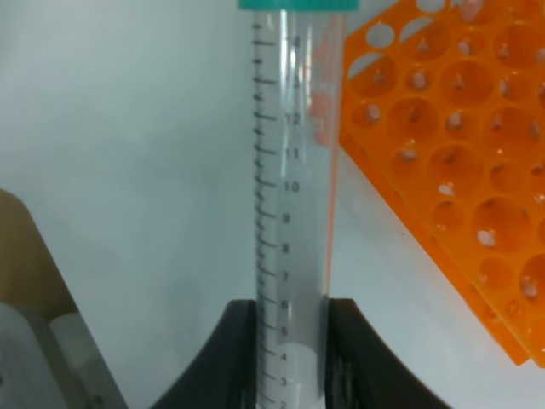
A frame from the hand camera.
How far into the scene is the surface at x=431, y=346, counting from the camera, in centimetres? 28.0 cm.
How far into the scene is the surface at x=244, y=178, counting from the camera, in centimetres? 29.8 cm.
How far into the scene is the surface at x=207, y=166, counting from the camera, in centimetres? 30.4 cm.
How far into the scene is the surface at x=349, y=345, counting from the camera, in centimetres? 9.8 cm.
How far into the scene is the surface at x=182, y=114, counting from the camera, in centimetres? 31.2 cm.
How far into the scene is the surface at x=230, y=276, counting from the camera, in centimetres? 29.1 cm.
